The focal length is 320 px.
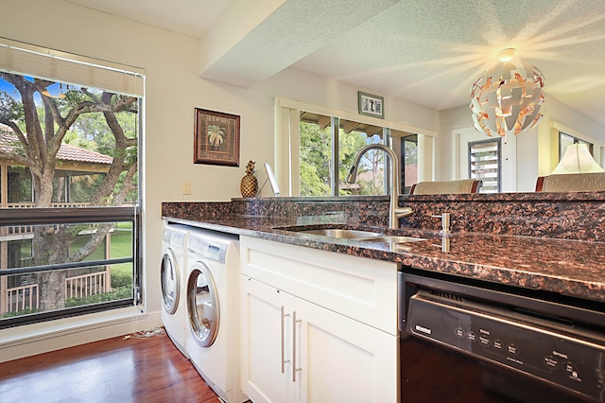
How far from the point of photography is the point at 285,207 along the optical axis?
2361 millimetres

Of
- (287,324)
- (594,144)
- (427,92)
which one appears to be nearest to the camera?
(287,324)

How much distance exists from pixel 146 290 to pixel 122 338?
0.35m

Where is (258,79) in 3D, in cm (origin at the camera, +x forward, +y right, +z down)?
(277, -38, -104)

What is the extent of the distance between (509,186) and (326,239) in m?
4.14

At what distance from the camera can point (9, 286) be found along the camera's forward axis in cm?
209

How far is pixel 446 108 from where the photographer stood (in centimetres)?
472

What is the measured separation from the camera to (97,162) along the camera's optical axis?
93.7 inches

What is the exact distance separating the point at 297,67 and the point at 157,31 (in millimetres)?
1337

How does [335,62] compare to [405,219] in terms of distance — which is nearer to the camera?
[405,219]

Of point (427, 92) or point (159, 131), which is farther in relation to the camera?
point (427, 92)

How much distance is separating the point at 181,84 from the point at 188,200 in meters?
0.94

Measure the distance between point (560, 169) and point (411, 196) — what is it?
5.67 feet

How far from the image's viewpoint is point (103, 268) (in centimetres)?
242

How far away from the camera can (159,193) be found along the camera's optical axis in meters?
2.51

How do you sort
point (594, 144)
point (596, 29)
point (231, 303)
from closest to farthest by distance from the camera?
point (231, 303) → point (596, 29) → point (594, 144)

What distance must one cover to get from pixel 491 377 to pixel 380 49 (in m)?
2.86

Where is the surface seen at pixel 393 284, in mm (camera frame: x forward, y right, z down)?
(795, 225, 204)

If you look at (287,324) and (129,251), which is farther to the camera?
(129,251)

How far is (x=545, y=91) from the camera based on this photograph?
3.93 metres

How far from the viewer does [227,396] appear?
4.84 feet

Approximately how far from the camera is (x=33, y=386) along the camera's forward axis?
1701 millimetres

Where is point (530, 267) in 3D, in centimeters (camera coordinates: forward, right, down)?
(62, 44, 13)
